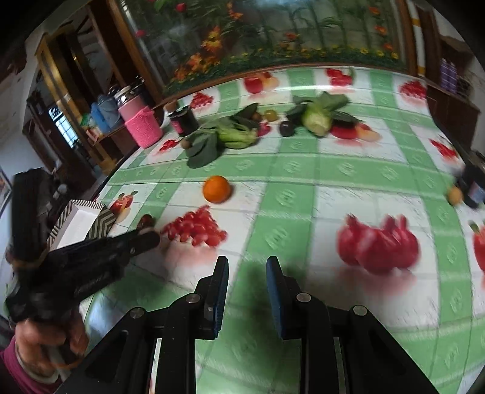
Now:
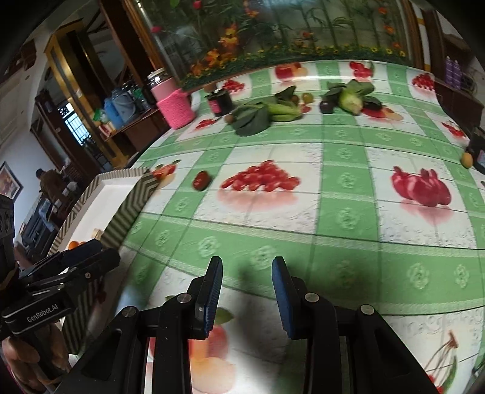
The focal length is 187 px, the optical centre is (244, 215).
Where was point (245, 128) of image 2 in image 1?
[196, 157]
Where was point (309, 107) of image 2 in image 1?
[270, 127]
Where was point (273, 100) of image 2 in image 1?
[229, 122]
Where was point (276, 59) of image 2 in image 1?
[260, 62]
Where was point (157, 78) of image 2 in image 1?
[123, 97]
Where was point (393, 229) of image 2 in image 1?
hidden
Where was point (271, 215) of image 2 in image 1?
[192, 274]
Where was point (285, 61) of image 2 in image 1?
[269, 64]
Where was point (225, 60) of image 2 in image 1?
[208, 64]
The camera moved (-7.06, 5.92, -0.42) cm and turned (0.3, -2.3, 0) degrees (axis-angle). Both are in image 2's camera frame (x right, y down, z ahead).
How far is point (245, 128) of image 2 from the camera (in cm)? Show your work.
Same point in image 1: (196, 157)
Lens distortion: too large to triangulate
Depth by eye ≈ 30.2 cm
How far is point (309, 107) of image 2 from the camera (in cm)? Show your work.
Same point in image 1: (270, 127)
Lens distortion: too large to triangulate
Depth by eye ≈ 31.0 cm
